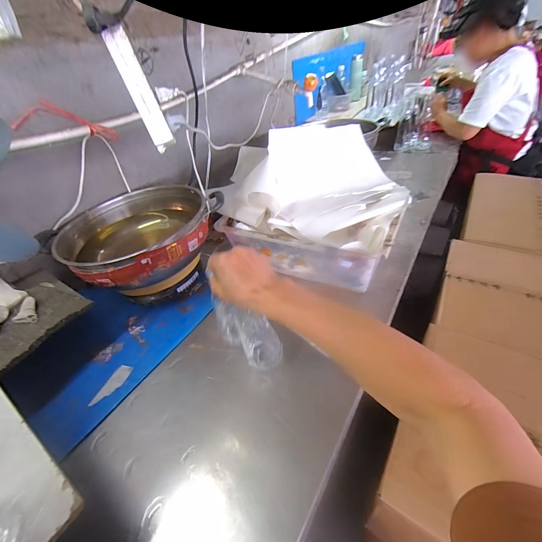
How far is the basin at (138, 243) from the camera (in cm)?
67.7
